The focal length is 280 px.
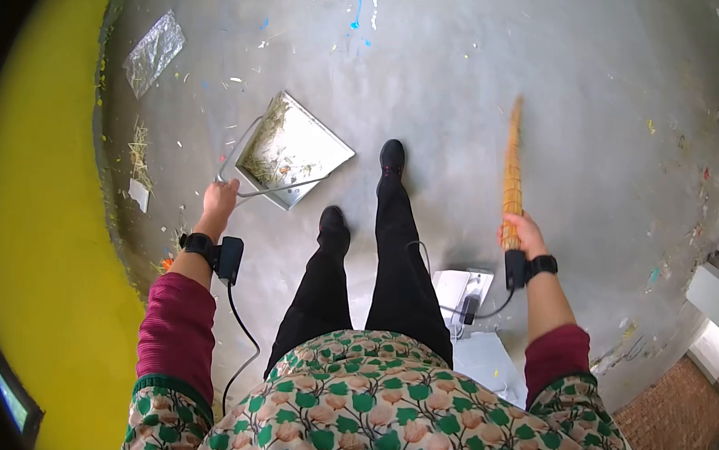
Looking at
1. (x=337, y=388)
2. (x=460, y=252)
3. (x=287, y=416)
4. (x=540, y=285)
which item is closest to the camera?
(x=287, y=416)

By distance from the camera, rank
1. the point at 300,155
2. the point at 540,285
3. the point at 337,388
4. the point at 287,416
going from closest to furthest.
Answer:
the point at 287,416 → the point at 337,388 → the point at 540,285 → the point at 300,155

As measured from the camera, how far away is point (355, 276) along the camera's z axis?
1107 mm

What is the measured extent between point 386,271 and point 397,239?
0.085 metres

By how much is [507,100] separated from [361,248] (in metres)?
0.869

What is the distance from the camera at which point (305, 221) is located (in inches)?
42.92

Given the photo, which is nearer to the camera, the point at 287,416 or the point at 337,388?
the point at 287,416

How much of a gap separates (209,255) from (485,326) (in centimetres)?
137.8

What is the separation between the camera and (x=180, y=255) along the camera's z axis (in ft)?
1.089

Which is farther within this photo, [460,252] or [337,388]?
[460,252]

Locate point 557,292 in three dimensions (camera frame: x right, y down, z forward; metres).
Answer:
(0.304, 0.105, 0.344)

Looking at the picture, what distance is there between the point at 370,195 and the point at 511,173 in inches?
21.61

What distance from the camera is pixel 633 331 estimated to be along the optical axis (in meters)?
1.498

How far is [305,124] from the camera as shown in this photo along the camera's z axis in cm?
93.4

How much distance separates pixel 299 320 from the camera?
0.489m

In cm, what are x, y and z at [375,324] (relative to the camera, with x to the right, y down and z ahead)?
(3.0, 20.5, 55.2)

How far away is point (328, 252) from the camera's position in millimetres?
678

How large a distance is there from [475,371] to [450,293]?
1.177ft

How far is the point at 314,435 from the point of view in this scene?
152 millimetres

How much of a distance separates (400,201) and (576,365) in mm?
665

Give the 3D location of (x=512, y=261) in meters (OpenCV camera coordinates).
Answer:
(0.247, 0.059, 0.401)

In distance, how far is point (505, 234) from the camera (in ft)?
1.570
